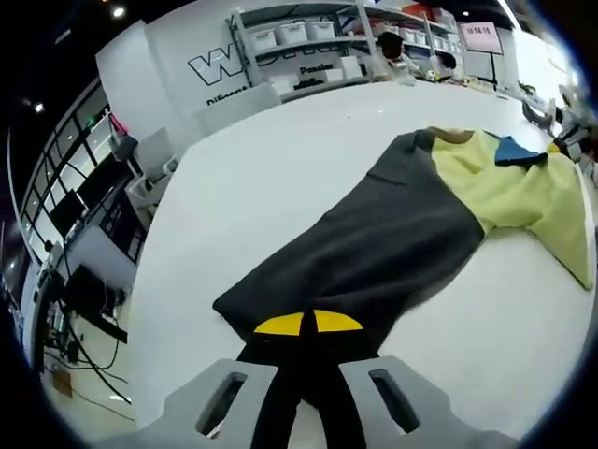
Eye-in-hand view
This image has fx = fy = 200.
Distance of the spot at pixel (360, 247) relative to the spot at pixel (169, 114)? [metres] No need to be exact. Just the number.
2.43
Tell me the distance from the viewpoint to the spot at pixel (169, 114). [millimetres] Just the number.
1574
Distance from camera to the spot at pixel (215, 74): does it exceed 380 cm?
no
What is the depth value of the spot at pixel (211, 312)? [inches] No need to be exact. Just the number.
6
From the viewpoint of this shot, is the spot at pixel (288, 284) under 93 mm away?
no
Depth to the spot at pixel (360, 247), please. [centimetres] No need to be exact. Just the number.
14
